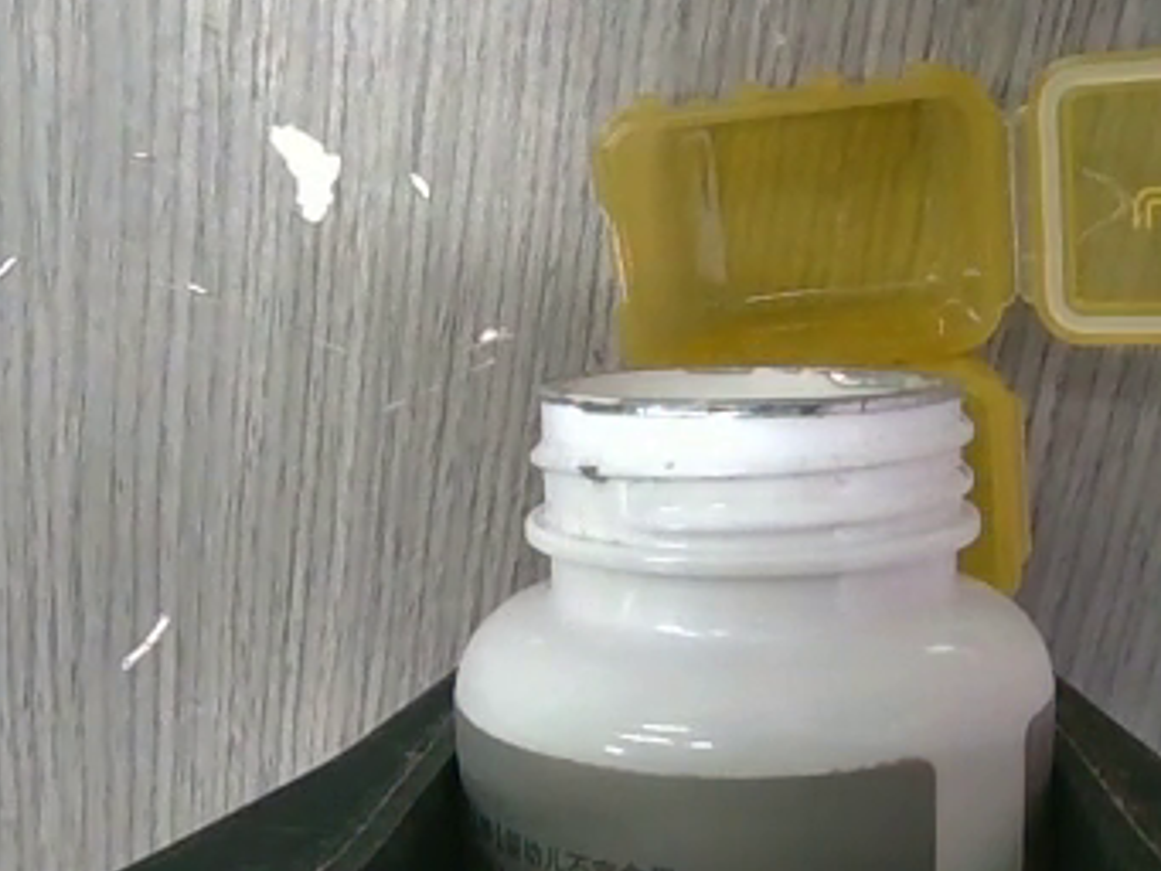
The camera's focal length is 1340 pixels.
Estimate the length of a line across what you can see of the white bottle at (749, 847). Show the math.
True size ≈ 4.2 cm
Opposite edges: (474, 847), (1026, 847)
Size in the image = 1026 - 474 = 552 px
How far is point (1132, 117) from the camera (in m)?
0.129
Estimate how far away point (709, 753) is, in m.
0.092
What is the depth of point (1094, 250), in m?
0.135
